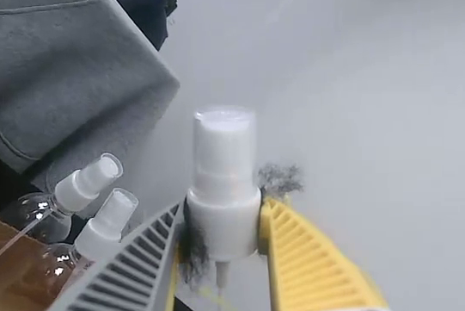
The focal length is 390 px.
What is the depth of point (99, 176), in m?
0.25
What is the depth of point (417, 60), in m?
1.02
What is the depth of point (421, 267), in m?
0.78
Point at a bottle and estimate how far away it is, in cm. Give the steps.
Pixel: (81, 189)
Edges: (19, 230), (114, 180)
Size in pixels = sqrt((114 - 19)^2 + (230 - 180)^2) = 107 px
Actual size: about 7.0 cm
Distance = focal length * actual size / size in pixels = 390 * 7.0 / 107 = 25.5 cm
